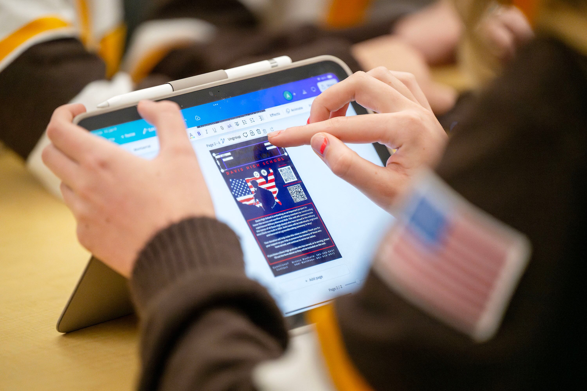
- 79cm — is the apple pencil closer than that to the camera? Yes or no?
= yes
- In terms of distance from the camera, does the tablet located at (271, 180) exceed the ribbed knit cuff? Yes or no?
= yes
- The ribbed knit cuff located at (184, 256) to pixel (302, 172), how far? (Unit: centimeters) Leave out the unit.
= 15.6
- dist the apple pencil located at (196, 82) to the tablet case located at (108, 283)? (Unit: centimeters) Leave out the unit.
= 17.7
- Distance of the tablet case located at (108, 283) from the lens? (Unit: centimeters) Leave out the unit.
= 51.7
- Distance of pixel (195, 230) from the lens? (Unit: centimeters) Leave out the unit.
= 42.2
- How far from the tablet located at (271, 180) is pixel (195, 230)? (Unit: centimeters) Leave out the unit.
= 11.7
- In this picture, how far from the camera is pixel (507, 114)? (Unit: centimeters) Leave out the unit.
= 34.1
